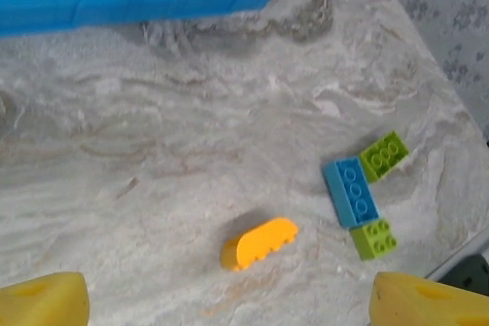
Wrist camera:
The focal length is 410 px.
Prompt: In the camera image, which one lacks the other on its left side: the blue brick at pixel (x=345, y=178) or the small orange arched plastic brick at pixel (x=246, y=248)?
Response: the small orange arched plastic brick

Prompt: If the blue brick at pixel (x=345, y=178) were nudged slightly rightward in the image, would it get farther sideways from the small orange arched plastic brick at pixel (x=246, y=248)?
Response: yes

